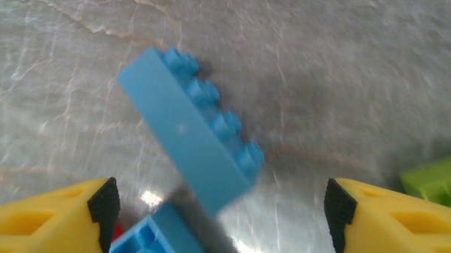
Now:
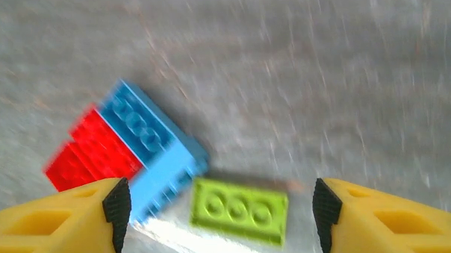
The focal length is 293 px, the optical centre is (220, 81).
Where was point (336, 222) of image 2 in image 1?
on the gripper
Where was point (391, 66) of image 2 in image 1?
out of view
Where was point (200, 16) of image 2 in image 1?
[302, 99]
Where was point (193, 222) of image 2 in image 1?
out of view
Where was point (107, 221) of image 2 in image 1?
on the gripper
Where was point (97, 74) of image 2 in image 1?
[98, 154]
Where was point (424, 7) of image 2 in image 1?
out of view
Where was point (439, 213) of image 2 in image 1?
on the gripper
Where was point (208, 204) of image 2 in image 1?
out of view
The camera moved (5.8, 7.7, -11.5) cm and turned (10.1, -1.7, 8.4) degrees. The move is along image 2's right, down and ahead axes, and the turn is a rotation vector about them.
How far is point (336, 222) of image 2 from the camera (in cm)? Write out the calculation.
Same point in image 1: it moves with the camera, so can't triangulate
Depth by eye ≈ 7.7 cm
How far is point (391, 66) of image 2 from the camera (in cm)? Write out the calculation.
Same point in image 1: out of view, so can't triangulate
Depth by eye ≈ 19.4 cm
